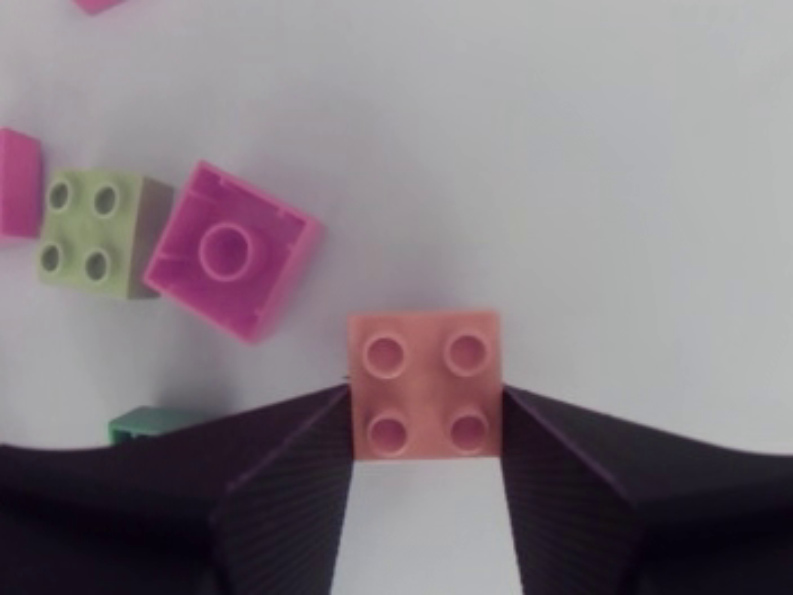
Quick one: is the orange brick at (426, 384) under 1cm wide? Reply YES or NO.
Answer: NO
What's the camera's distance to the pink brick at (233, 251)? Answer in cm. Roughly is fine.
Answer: That's 11cm.
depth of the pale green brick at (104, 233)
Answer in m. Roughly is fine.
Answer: That's 0.11m.
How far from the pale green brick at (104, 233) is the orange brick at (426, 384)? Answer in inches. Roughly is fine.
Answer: About 3in apart.
